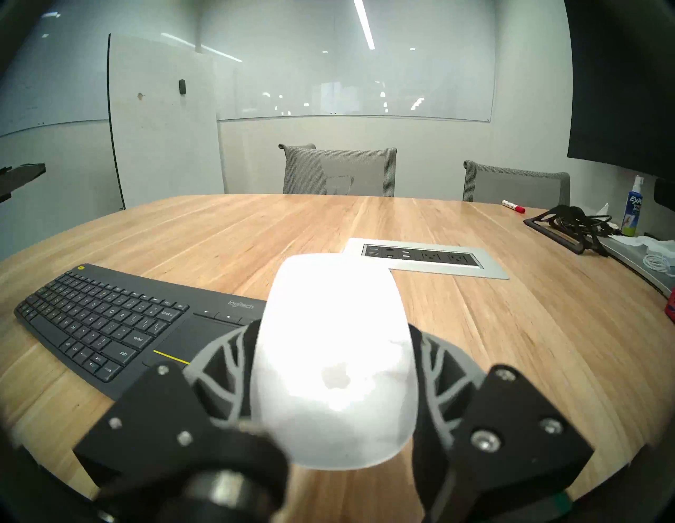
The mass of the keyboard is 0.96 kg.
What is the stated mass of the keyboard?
0.96 kg
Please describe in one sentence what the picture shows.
A gripper holds a white computer mouse above a wooden table in a meeting room, with a dark keyboard to the left and mesh-backed chairs on the far side.
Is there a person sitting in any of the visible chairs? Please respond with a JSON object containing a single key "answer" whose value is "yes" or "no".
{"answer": "no"}
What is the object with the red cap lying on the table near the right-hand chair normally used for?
Writing on a whiteboard
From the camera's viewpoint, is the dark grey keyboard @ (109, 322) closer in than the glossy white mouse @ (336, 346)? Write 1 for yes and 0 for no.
0
